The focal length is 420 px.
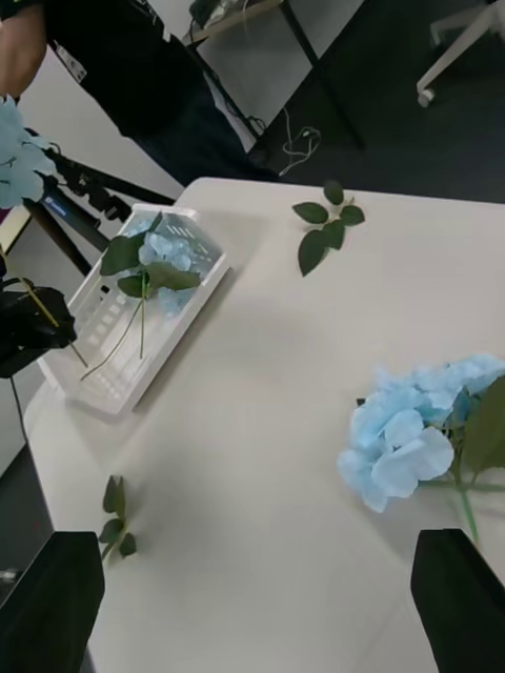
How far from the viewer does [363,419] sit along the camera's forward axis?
1.170 ft

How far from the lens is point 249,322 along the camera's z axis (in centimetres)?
63.0

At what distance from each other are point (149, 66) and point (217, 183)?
1.160 feet

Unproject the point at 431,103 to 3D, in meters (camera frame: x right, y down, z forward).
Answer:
(0.796, -1.011, 1.763)

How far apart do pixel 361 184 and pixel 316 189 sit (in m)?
1.245

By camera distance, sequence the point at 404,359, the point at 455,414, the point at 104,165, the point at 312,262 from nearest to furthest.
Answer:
the point at 455,414, the point at 404,359, the point at 312,262, the point at 104,165

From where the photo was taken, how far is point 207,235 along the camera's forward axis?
689mm

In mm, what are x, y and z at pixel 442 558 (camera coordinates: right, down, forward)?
(42, 48, 89)

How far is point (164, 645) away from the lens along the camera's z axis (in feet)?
1.489

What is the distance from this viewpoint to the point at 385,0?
2449mm

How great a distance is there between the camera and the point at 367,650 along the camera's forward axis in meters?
0.337

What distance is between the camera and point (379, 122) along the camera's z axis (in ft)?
6.310

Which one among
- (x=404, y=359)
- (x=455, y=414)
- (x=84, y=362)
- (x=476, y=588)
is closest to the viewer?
(x=476, y=588)

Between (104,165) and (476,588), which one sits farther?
(104,165)

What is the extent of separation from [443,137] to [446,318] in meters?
1.529

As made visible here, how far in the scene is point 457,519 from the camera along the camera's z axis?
0.343m

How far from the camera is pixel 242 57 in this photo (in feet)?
7.330

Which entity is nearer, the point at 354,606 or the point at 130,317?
the point at 354,606

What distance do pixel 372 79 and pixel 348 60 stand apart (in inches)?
14.70

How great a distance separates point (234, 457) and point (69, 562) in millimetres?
446

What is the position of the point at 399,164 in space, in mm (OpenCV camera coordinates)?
(633, -722, 1708)

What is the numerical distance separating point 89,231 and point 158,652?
0.898 metres

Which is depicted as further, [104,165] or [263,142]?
[263,142]
